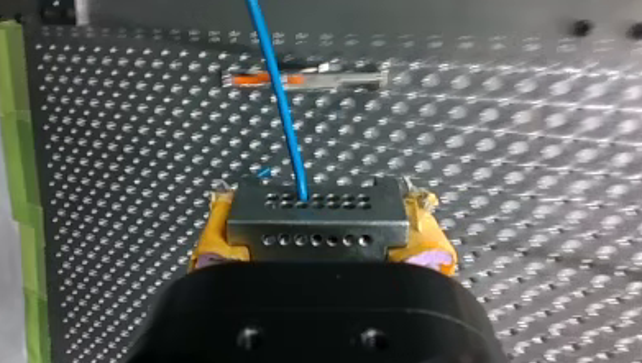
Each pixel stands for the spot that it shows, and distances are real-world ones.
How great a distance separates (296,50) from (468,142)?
147 millimetres

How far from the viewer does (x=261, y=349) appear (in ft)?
0.23

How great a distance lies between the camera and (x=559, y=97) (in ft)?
1.03

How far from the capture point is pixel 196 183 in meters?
0.45

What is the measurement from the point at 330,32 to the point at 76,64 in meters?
0.27

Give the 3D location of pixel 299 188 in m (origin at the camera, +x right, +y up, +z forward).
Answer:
(-0.006, -0.002, 0.129)

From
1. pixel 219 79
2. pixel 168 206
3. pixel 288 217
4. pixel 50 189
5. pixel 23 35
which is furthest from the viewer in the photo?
pixel 50 189

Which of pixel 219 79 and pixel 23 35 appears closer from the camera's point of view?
pixel 219 79

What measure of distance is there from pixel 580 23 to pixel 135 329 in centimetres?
48.4

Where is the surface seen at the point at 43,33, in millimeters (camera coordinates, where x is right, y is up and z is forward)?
(-273, 145, 483)

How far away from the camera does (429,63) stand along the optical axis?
34.1cm

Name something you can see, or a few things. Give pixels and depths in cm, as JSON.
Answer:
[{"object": "connector", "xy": [317, 217], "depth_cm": 12.0}, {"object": "post", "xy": [347, 79], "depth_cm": 36.6}]

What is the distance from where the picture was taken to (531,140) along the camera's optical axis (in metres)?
0.32

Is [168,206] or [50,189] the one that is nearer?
[168,206]

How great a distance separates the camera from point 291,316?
0.252 feet

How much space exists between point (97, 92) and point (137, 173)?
8.6 centimetres

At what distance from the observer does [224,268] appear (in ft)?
0.28

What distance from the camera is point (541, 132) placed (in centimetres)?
32.1
